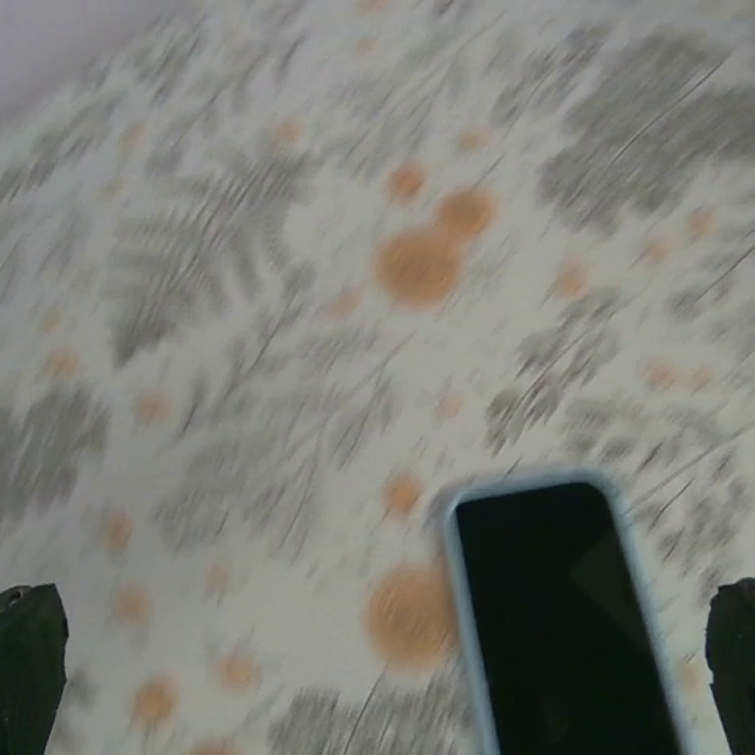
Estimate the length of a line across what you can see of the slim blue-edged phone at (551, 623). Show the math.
Physical span ≈ 7.3 cm
Endpoints: (463, 640), (641, 606)
Span in the image = sqrt((641 - 463)^2 + (640 - 606)^2) = 181 px
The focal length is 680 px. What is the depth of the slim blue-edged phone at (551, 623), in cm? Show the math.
Distance = focal length * physical span / span in the image = 680 * 7.3 / 181 = 27.4 cm
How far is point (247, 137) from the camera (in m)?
0.401
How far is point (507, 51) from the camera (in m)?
0.408
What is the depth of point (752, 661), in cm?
8.3
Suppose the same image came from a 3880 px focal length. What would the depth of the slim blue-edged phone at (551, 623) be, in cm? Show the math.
Distance = focal length * physical span / span in the image = 3880 * 7.3 / 181 = 156.5 cm
